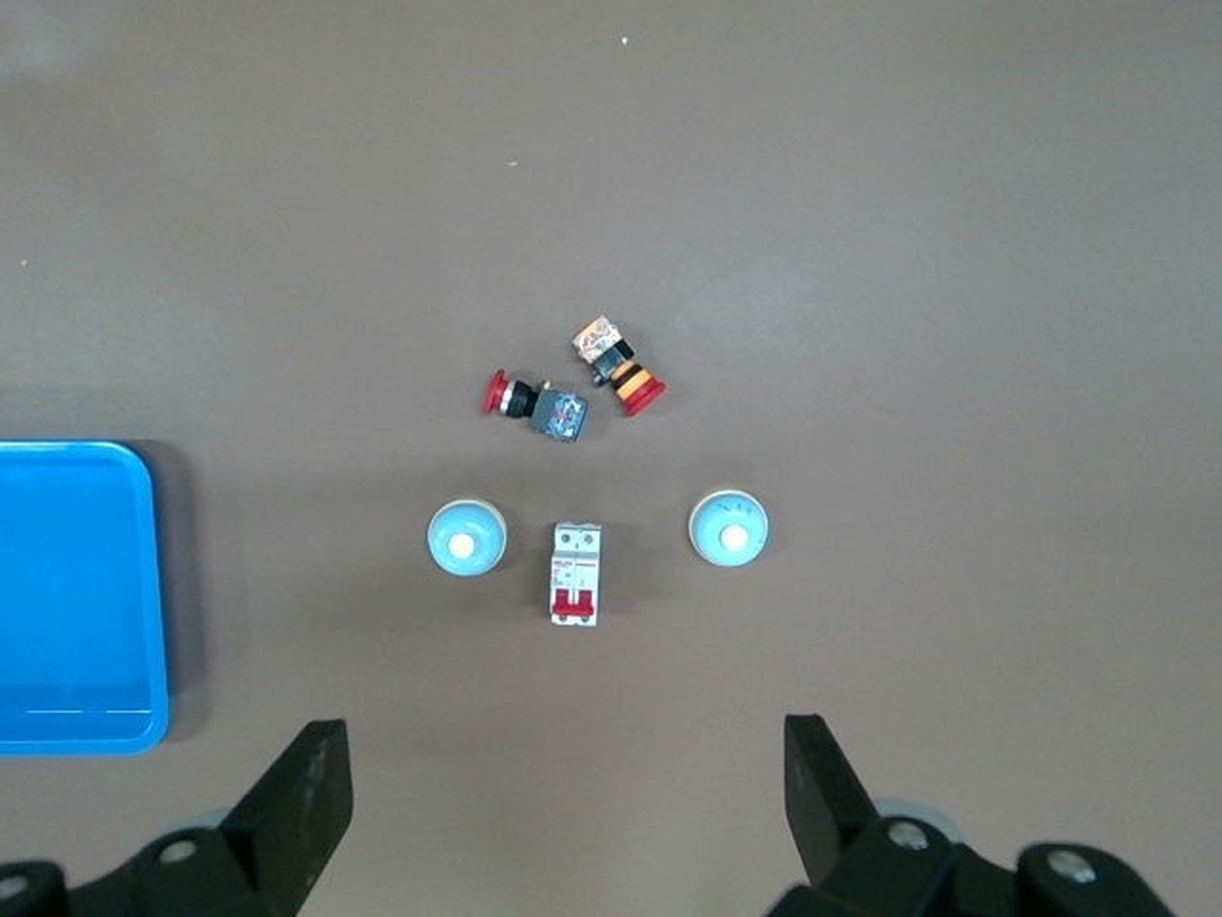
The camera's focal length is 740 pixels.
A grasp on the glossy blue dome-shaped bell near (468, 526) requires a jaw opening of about 60 mm.
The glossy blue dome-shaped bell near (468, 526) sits 581 mm from the camera.
